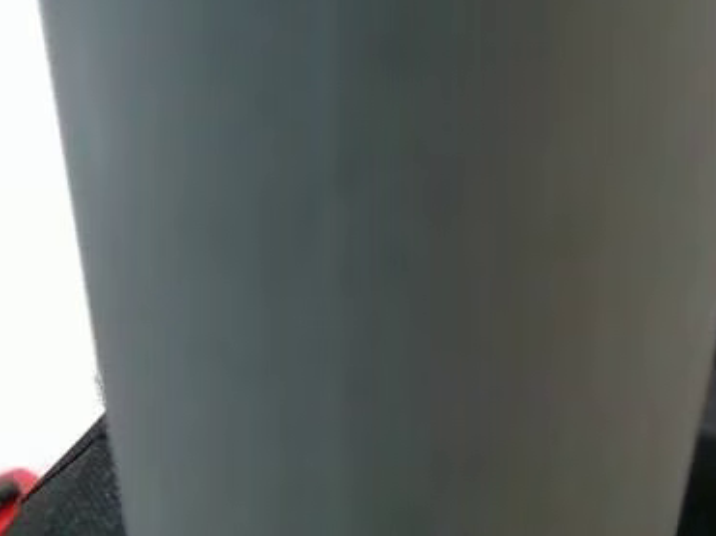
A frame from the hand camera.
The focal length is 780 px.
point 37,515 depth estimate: 7.0cm.
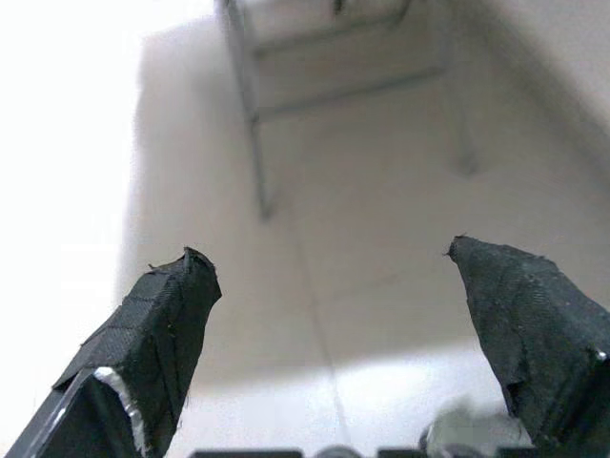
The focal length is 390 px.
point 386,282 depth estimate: 74.7cm.
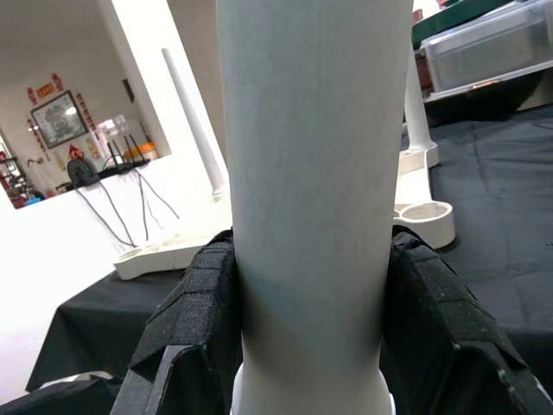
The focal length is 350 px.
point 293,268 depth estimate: 7.0cm.
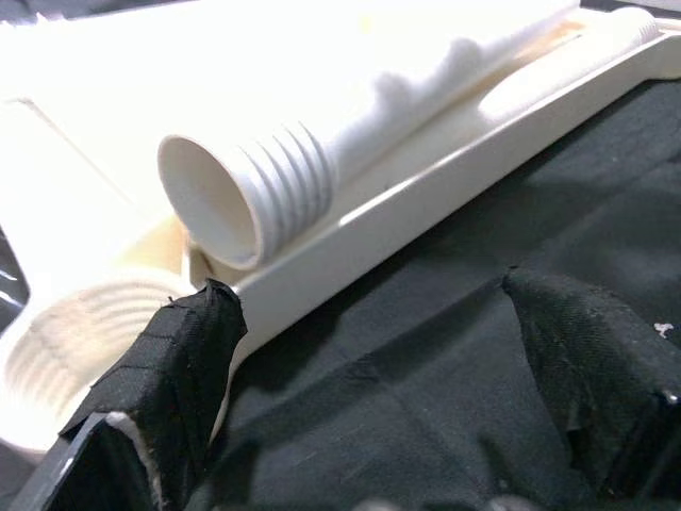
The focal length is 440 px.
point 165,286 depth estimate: 12.7cm.
